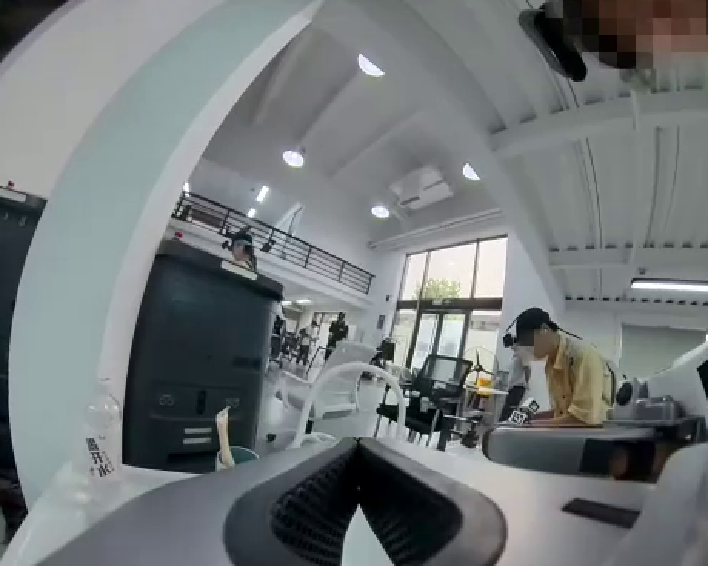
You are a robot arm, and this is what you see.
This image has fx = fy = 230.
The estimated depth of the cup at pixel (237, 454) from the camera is 33 cm.
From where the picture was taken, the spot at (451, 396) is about 157 cm away.
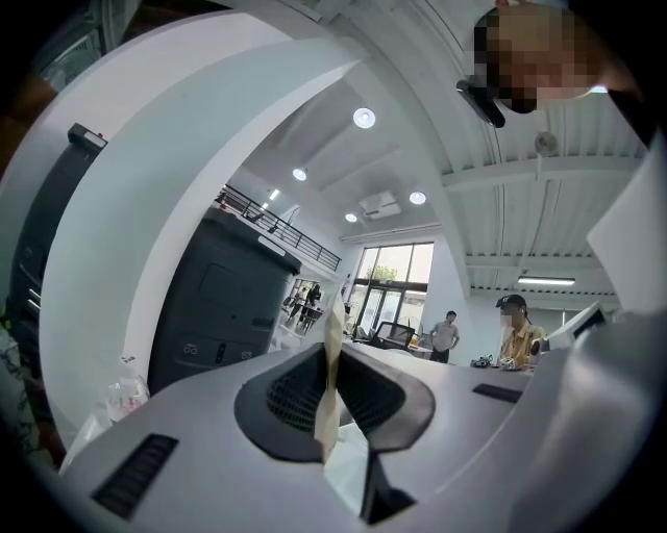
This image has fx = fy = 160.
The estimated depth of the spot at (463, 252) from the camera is 220 cm.
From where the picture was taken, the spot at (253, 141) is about 35 cm away.
